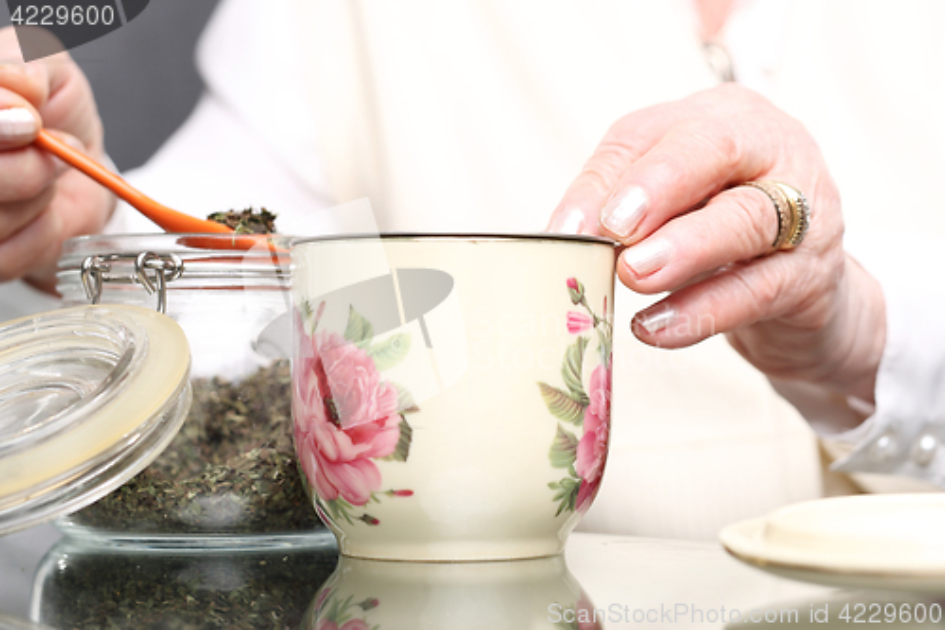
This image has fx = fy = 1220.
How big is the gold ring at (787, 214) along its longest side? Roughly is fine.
2cm
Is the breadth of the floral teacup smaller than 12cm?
Yes
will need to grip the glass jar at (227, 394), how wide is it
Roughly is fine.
9cm
